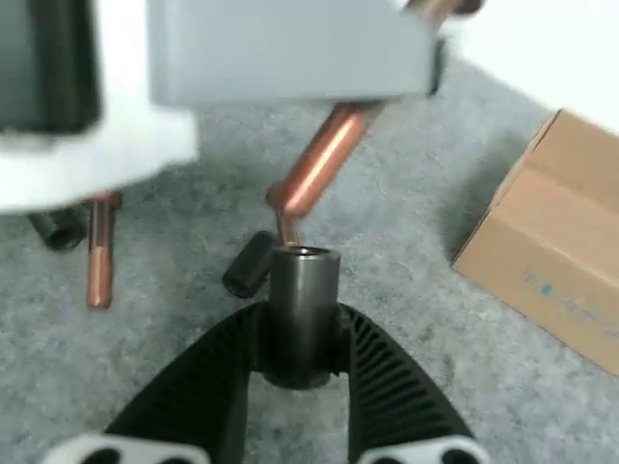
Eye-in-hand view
Question: Need to know the nearer one: the spot at pixel 54,296 or the spot at pixel 218,363.
Answer: the spot at pixel 218,363

Question: Need to know the nearer one: the spot at pixel 558,87 or the spot at pixel 551,248.
Answer: the spot at pixel 551,248

Question: Need to know the nearer one: the spot at pixel 14,333 or the spot at pixel 385,183.
Answer: the spot at pixel 14,333

Question: Give me the depth of the spot at pixel 459,337.
Answer: about 0.227 metres

